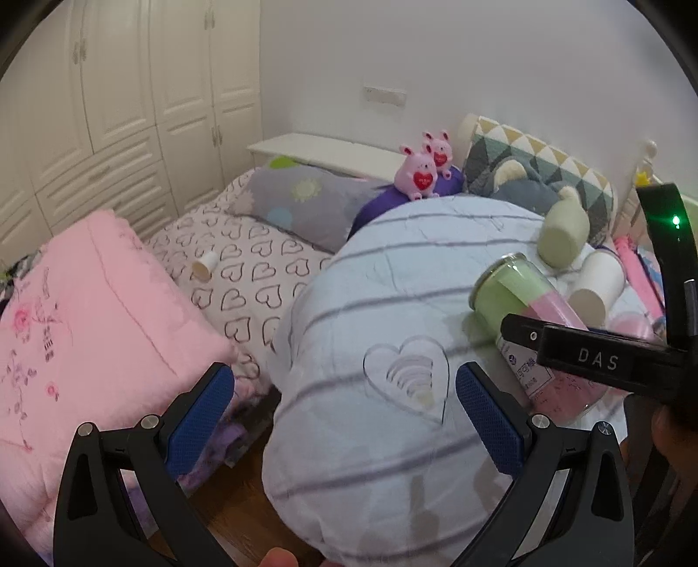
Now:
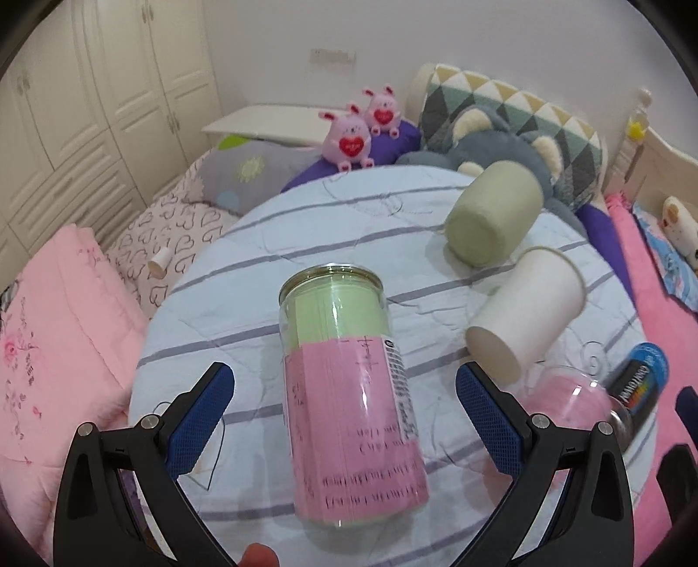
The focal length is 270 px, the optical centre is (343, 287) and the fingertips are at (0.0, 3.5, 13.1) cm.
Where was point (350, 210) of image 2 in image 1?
[472, 222]
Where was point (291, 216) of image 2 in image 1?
[433, 218]
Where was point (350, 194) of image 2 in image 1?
[466, 212]
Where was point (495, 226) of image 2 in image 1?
[574, 239]
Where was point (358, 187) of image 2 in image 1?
[470, 208]
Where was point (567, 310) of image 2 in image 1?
[619, 288]
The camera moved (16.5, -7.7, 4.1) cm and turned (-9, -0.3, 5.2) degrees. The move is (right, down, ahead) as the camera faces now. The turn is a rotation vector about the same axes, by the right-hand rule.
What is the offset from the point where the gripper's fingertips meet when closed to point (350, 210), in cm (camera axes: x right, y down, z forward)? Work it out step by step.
Same point in image 1: (472, 222)
Lens distortion: too large to triangulate
Depth by eye: about 27.9 cm
Right of the camera: about 0.7 cm
Down from the camera: about -8.2 cm
Offset = (right, down, depth) - fingertips = (0.7, -8.2, 27.9) - (0.0, 3.5, 13.1) = (0.7, -11.7, 14.8) cm
Between the fingers? no
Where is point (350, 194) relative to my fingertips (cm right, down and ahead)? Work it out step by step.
Same point in image 1: (466, 212)
Lens distortion: too large to triangulate
Depth by eye: about 29.5 cm
Right of the camera: about 0.8 cm
Down from the camera: about -10.5 cm
Offset = (right, down, depth) - fingertips = (0.8, -10.5, 29.5) - (0.0, 3.5, 13.1) = (0.8, -14.0, 16.4) cm
Between the fingers? no
